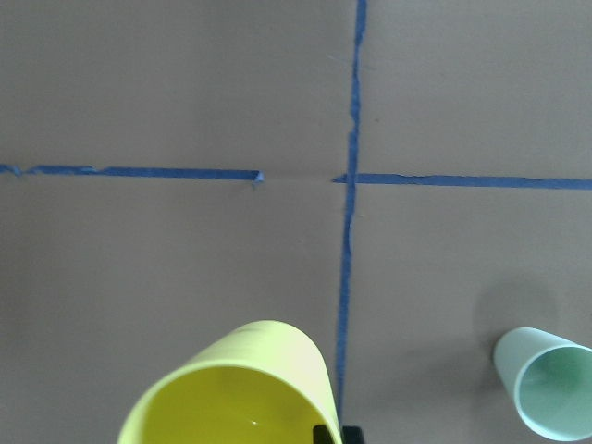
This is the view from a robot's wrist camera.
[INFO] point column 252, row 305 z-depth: 43.8 centimetres
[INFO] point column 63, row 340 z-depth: 46.3 centimetres
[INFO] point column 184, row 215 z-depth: 44.2 centimetres
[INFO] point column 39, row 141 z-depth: 45.6 centimetres
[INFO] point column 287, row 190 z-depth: 42.9 centimetres
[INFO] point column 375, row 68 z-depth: 41.4 centimetres
